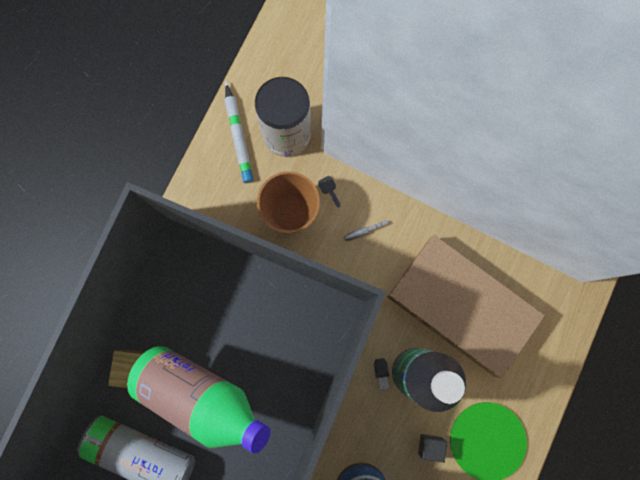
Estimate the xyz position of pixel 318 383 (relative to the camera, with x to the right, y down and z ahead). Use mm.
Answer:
(-2, 186, 763)

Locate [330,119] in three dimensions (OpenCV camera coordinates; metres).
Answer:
(0.012, -0.138, 0.672)

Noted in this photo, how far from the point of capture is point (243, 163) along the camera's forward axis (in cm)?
79.3

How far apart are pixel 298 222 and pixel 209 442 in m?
0.309

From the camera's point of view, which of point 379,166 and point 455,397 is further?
point 379,166

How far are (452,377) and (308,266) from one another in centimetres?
18.6

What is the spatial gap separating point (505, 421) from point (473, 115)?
443mm

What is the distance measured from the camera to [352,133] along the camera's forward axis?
68.0cm

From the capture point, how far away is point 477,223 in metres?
0.770

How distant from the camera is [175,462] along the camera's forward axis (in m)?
0.703

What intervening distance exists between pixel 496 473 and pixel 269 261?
0.398 m

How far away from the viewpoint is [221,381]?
636 mm

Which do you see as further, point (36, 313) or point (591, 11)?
point (36, 313)

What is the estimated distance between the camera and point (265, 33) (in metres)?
0.837

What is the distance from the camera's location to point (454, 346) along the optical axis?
764 millimetres

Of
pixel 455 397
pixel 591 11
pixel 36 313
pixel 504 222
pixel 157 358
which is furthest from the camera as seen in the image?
pixel 36 313

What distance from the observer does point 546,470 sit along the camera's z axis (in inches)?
59.58

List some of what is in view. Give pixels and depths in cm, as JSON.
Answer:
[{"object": "plug", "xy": [382, 373], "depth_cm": 75.7}, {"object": "bottle", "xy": [196, 401], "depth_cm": 61.2}]
